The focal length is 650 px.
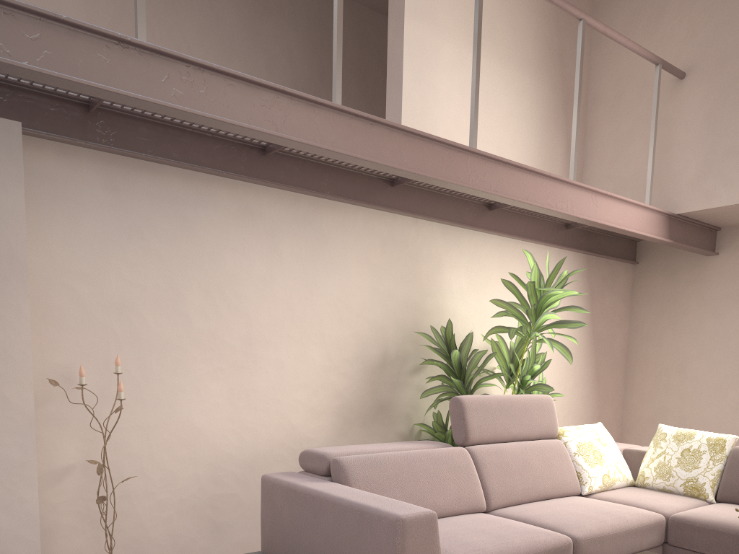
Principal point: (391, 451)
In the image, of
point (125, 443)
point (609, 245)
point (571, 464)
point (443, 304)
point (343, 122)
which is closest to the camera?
point (343, 122)

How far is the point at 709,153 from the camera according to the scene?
4533mm

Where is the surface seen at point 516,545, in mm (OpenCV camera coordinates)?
(507, 383, 2661)

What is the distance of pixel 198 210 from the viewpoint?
330 cm

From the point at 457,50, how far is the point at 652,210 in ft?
5.62

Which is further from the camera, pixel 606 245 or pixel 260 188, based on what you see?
pixel 606 245

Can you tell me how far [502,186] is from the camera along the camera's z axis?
3.63 m

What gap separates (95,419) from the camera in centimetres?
311

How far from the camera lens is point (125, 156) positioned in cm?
306

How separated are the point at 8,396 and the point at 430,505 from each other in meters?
1.85

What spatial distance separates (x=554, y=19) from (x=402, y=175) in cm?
275

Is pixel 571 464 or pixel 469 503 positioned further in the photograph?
pixel 571 464

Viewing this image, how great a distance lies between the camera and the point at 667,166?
15.6 ft

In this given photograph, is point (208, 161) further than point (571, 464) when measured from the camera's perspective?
No

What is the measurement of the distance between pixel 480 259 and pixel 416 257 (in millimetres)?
594

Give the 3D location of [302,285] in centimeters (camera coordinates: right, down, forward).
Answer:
(-51, -95, 372)

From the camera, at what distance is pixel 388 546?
2257 mm

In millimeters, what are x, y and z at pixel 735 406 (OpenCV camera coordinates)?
(2714, -357, 5159)

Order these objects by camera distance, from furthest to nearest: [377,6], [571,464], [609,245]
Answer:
[377,6] > [609,245] > [571,464]

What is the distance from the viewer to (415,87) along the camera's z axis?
4168 mm

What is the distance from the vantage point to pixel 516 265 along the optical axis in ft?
15.8

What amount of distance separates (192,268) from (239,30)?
3.02m

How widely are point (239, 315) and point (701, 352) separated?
382 cm
